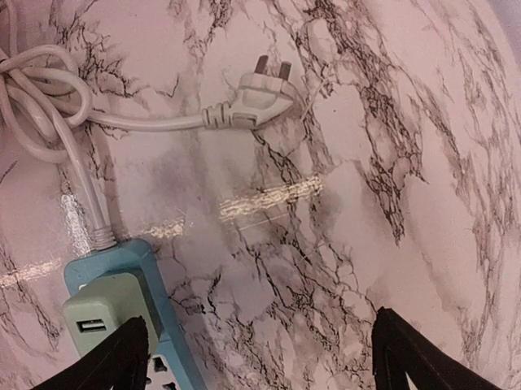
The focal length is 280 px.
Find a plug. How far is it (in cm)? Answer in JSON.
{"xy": [264, 95], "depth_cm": 14.9}
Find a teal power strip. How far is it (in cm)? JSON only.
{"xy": [131, 255], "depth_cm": 13.2}
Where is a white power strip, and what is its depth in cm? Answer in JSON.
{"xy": [159, 375], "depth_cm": 13.2}
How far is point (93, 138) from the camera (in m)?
0.157
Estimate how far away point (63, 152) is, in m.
0.132
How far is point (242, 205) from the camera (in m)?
0.173
